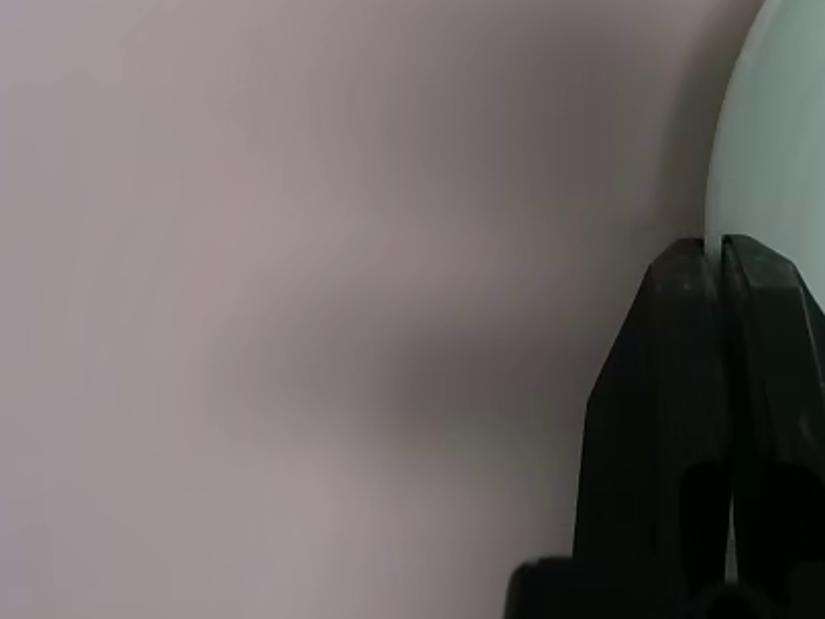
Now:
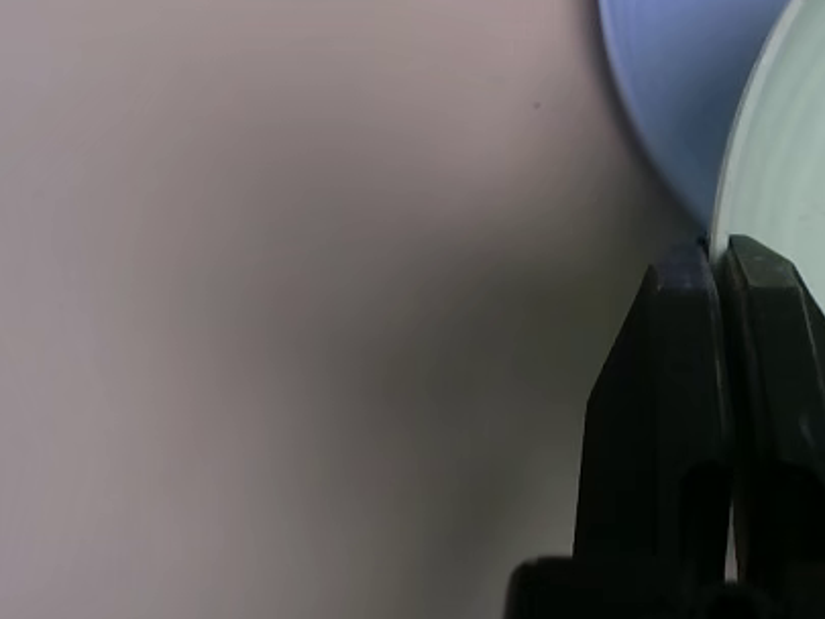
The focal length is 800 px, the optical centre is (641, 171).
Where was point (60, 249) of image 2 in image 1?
out of view
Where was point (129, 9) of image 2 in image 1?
out of view
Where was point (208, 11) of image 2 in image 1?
out of view
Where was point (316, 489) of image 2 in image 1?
[713, 44]
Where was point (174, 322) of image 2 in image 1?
out of view
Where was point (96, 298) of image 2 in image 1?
out of view
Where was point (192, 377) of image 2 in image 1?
out of view
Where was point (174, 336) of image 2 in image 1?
out of view
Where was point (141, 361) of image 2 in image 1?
out of view
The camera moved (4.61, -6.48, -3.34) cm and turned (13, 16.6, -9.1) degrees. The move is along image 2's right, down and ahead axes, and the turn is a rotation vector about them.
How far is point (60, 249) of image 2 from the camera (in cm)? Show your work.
Match in image 1: out of view, so can't triangulate
Estimated depth ≈ 18.0 cm
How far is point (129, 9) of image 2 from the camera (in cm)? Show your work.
Match in image 1: out of view, so can't triangulate
Estimated depth ≈ 20.3 cm
